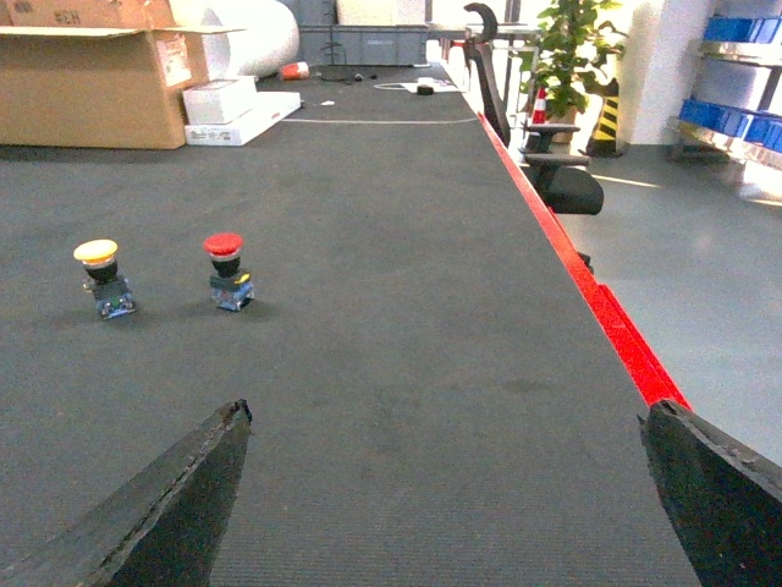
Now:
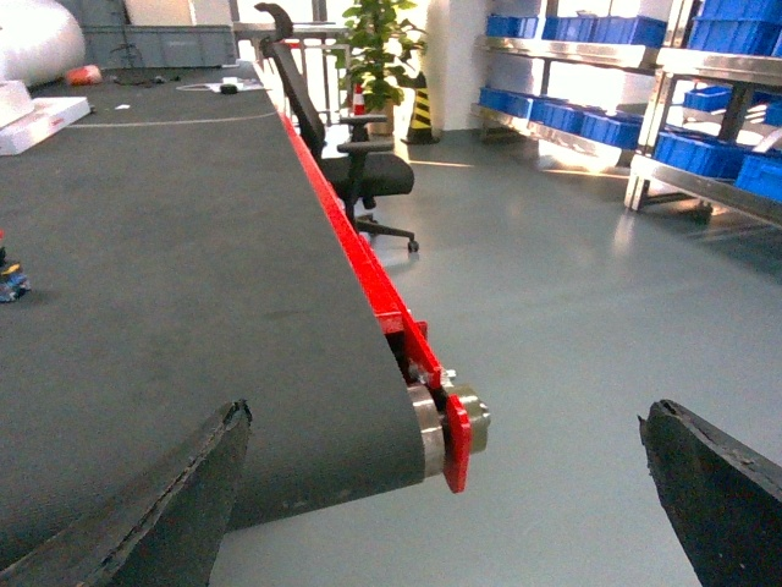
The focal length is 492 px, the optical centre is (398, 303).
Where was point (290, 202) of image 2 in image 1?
[508, 227]
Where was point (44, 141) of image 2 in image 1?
[263, 133]
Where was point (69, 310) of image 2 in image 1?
[291, 331]
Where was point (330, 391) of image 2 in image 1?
[612, 524]
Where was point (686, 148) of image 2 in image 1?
out of view
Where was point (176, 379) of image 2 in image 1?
[412, 455]
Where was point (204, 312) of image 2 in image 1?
[434, 362]
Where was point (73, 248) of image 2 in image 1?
[292, 255]
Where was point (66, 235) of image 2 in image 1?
[284, 238]
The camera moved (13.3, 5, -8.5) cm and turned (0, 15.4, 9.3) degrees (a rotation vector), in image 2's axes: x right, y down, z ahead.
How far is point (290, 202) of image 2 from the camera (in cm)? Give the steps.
Match in image 1: (508, 227)
Lens distortion: small
Corrected for the turn = (508, 227) rotated by (0, -15.4, -9.3) degrees = (361, 223)
Shift in x = 361 - 290 = 71 px
Pixels from centre = 361 - 398 = -37 px
Depth = (focal length * move right - pixels from centre * move ahead) / shift = (492 * 13.3 - (-37) * (-8.5)) / 71 = (6543.6 - 314.5) / 71 = 6229.1 / 71 = 87.7 cm
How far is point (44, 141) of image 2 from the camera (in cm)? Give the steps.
Match in image 1: (263, 133)
Lens distortion: small
Corrected for the turn = (263, 133) rotated by (0, -15.4, -9.3) degrees = (75, 150)
Shift in x = 75 - 44 = 31 px
Pixels from centre = 75 - 398 = -323 px
Depth = (focal length * move right - pixels from centre * move ahead) / shift = (492 * 13.3 - (-323) * (-8.5)) / 31 = (6543.6 - 2745.5) / 31 = 3798.1 / 31 = 122.5 cm
